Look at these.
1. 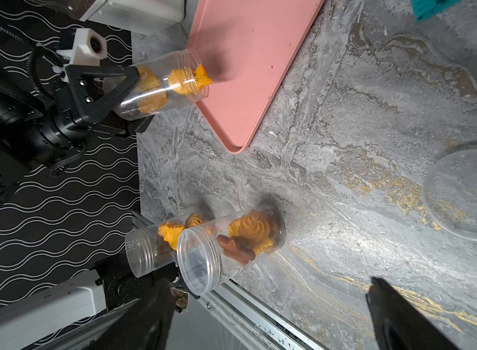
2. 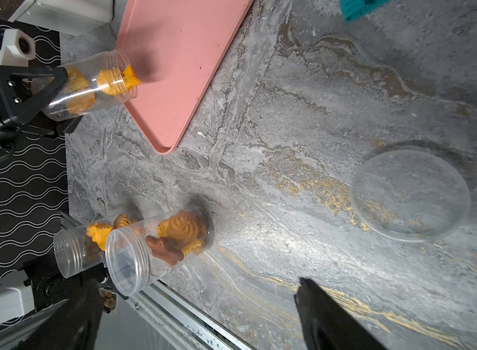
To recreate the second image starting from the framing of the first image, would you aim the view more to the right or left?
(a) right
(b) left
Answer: a
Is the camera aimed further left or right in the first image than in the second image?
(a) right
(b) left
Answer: b
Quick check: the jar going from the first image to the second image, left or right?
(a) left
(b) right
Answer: a
